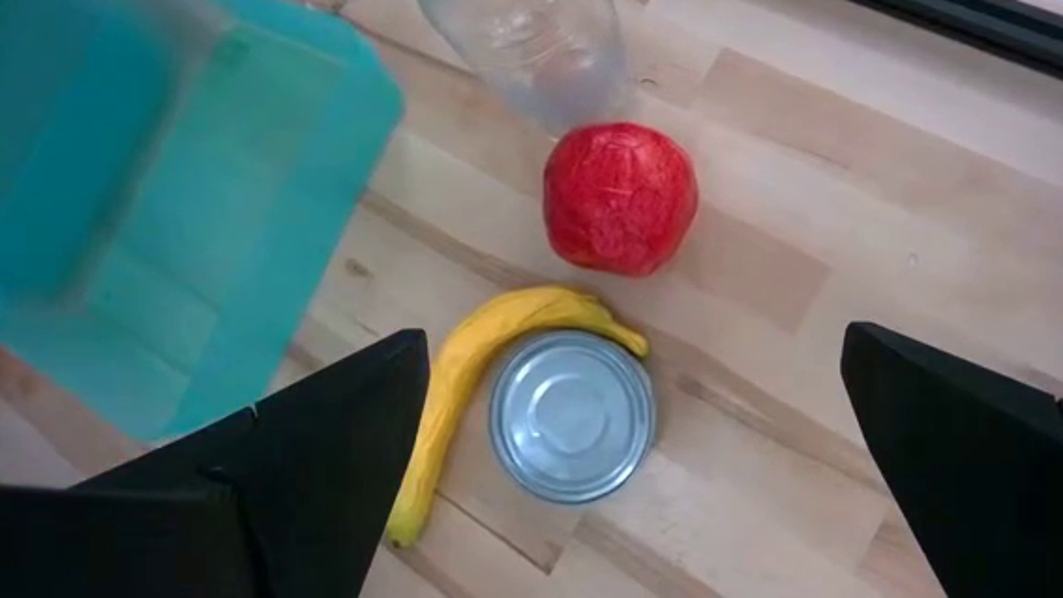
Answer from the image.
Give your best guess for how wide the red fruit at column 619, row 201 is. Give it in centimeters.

7.3 cm

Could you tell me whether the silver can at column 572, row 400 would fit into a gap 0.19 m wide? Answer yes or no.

Yes

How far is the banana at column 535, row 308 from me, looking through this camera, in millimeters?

324 mm

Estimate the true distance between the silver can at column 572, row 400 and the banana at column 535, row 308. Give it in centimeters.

5.2 cm

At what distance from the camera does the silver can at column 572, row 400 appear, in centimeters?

31.3 cm

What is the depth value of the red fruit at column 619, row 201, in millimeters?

276 mm

